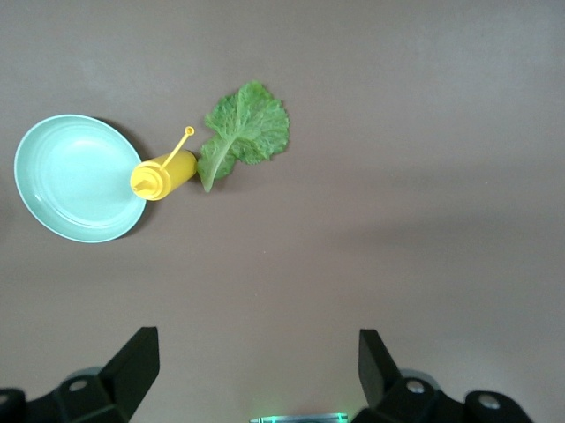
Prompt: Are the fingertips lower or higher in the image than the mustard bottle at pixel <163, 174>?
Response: lower

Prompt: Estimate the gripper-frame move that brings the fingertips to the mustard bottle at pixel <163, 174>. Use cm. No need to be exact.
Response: 13 to the left, 8 up and 25 forward

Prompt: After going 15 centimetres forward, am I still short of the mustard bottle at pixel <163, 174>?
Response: yes

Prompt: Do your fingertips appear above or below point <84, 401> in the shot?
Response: above

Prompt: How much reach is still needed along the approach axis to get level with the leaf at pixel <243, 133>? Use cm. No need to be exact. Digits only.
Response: 36

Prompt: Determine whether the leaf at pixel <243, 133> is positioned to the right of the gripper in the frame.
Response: no

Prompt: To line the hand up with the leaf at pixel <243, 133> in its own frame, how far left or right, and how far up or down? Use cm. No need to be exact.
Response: 5 to the left and 14 up

